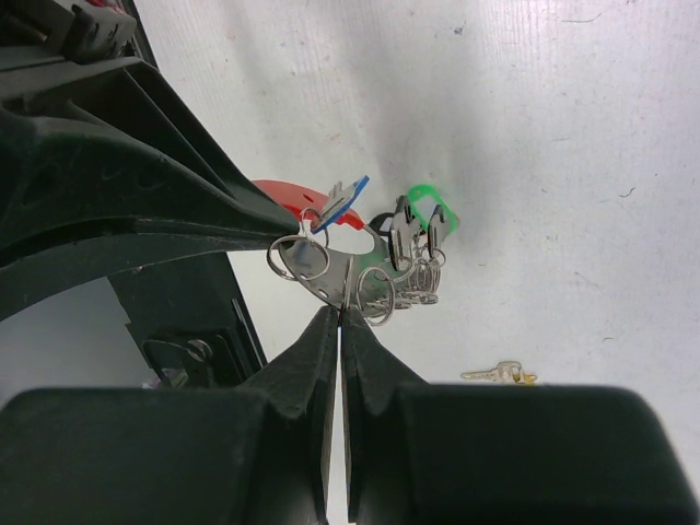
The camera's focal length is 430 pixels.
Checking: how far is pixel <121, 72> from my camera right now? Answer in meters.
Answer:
0.120
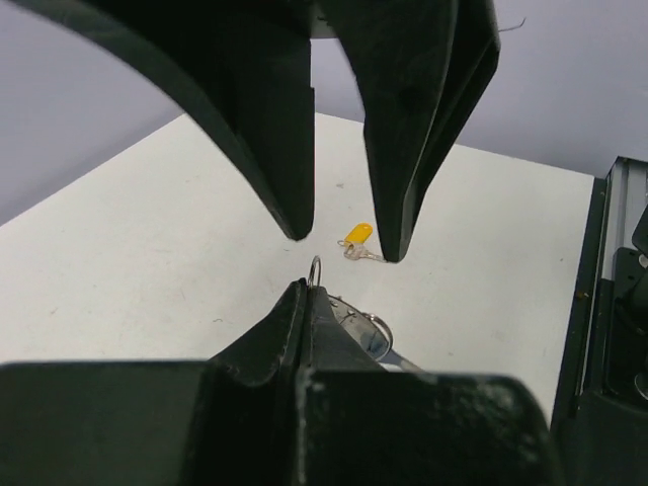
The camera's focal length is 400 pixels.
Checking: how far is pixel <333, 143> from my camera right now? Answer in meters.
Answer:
0.663
